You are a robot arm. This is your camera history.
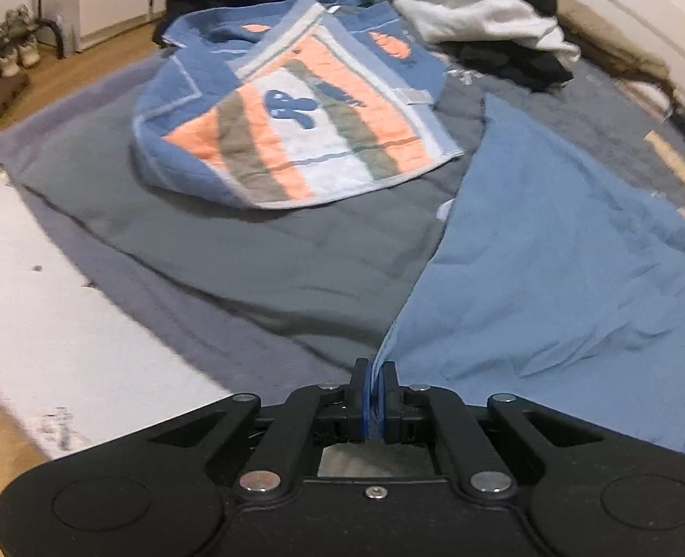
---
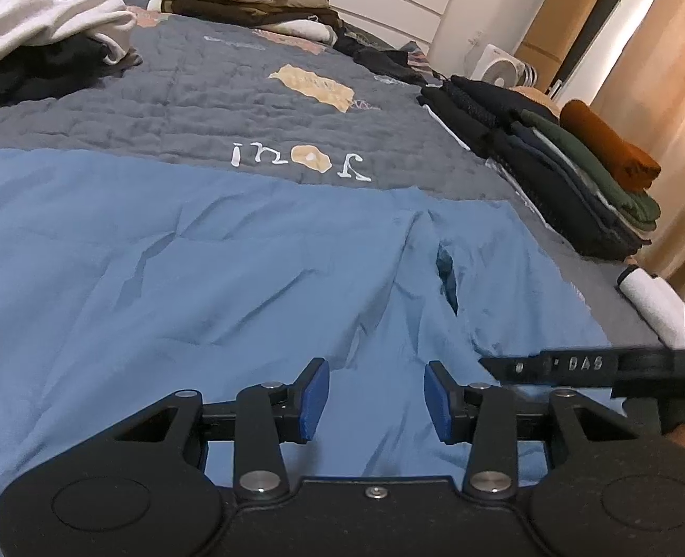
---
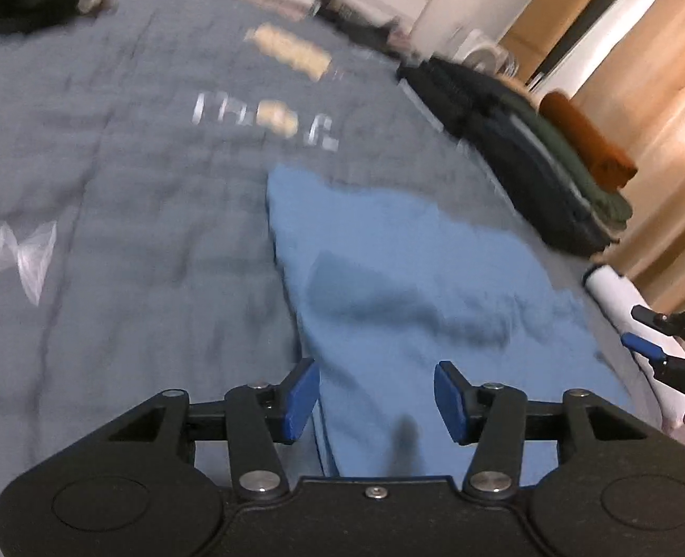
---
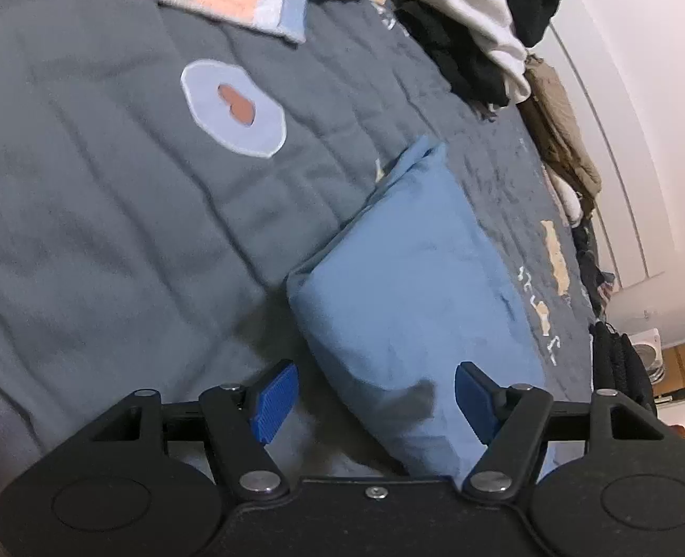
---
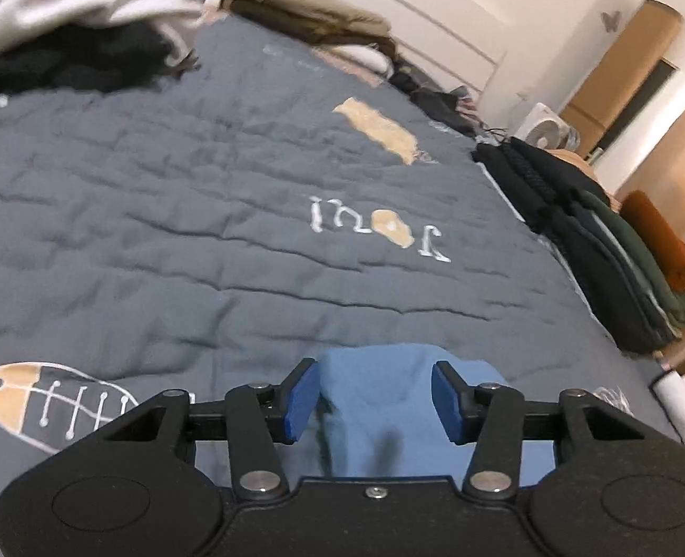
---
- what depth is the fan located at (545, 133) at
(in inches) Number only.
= 65.1
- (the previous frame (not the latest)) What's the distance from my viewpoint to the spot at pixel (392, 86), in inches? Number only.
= 14.2
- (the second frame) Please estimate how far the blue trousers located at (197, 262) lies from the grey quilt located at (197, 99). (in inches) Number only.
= 15.0
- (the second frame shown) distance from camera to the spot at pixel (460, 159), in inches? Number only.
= 30.3
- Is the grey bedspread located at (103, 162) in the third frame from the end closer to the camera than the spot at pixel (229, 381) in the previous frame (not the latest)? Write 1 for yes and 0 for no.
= 0
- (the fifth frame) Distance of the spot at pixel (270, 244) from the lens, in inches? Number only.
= 13.2
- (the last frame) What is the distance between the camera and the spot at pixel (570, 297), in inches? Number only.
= 26.9
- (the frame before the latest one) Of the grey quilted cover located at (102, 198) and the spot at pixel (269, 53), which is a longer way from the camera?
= spot at pixel (269, 53)
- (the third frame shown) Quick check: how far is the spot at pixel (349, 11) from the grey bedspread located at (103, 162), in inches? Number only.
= 59.8
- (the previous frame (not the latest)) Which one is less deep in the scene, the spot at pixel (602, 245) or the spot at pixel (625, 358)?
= spot at pixel (625, 358)
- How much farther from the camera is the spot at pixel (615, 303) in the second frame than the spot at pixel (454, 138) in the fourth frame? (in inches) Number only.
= 3.2
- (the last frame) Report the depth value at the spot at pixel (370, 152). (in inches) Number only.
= 25.8
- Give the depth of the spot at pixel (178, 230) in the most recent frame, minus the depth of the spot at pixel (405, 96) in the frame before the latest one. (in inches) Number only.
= -3.6
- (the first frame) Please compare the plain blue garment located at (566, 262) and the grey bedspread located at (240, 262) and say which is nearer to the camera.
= grey bedspread
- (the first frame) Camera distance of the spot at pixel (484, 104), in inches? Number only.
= 19.3
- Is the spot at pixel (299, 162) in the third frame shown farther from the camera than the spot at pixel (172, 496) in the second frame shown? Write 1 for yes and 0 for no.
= 1
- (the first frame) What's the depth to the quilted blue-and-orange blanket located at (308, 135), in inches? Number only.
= 13.2
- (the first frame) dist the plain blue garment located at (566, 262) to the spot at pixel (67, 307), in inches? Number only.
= 16.7
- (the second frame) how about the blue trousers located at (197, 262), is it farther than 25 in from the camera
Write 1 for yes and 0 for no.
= 0
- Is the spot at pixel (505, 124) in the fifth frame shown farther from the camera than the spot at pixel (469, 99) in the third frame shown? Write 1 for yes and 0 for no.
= 1
